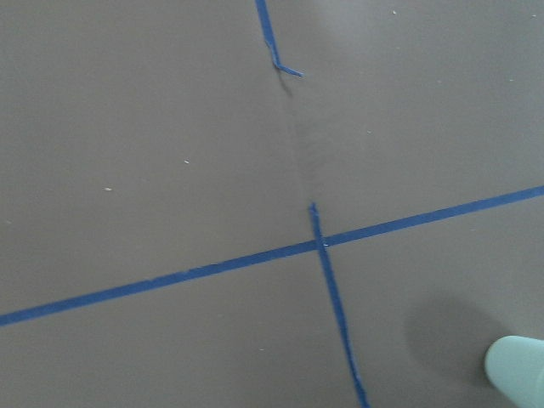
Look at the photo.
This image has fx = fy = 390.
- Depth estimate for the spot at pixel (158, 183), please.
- 363 mm
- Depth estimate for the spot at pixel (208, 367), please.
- 364 mm
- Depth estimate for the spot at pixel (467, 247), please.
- 395 mm
